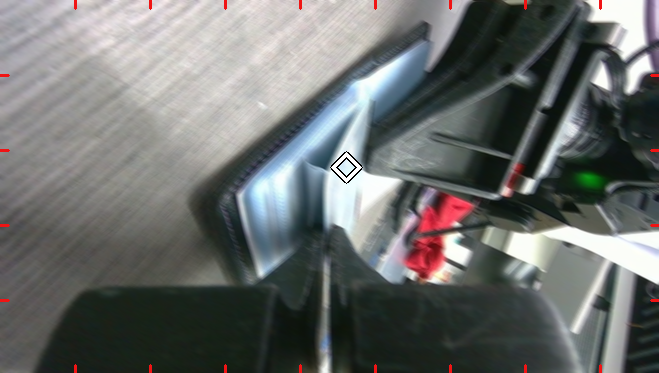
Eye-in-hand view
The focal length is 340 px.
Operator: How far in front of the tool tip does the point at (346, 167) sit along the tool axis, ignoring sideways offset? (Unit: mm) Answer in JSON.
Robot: {"result_mm": 18}
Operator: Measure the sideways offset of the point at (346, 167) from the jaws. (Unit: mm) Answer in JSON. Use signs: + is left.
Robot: {"left_mm": -10}
